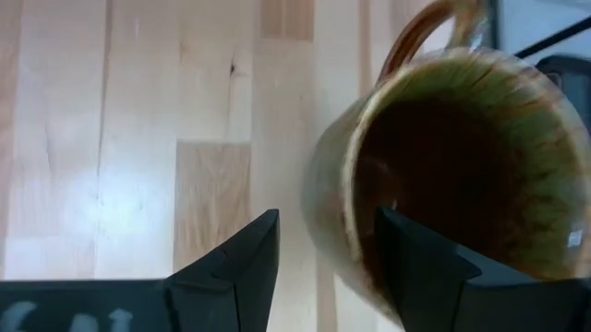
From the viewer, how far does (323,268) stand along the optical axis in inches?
7.98

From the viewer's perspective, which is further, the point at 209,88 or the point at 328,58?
the point at 328,58

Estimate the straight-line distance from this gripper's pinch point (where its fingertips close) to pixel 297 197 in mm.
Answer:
94

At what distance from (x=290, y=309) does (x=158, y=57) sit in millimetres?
184

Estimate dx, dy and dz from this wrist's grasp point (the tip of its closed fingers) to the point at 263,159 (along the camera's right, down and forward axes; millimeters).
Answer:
(-33, -26, 91)

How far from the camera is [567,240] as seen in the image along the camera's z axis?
0.109 meters

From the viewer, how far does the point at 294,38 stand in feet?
0.694

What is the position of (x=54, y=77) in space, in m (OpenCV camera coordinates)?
(-0.145, -0.054, 0.176)

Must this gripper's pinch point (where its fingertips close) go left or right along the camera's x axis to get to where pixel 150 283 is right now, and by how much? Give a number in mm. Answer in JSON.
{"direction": "left", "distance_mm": 28}

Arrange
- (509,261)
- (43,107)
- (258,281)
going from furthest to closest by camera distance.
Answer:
(43,107) > (509,261) > (258,281)

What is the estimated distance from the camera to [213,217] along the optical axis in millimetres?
190

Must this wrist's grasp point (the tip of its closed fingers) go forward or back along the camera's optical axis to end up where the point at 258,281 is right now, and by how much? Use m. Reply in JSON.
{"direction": "back", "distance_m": 0.036}

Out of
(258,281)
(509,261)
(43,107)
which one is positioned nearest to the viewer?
(258,281)

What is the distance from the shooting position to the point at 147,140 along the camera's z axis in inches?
7.28

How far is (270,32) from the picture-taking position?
0.208m

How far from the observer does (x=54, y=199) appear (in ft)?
0.562

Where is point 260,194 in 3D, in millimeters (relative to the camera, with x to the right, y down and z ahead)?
(-25, 17, 198)

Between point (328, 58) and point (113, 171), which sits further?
point (328, 58)

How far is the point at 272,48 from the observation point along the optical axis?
0.207m

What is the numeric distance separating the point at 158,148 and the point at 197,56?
0.066 metres

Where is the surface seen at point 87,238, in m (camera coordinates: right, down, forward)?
(-0.124, 0.041, 0.174)

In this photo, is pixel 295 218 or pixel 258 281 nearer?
pixel 258 281

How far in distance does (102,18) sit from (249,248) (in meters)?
0.194

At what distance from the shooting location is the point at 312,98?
0.692ft

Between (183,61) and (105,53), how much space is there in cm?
4.6

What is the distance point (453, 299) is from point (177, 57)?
199 millimetres
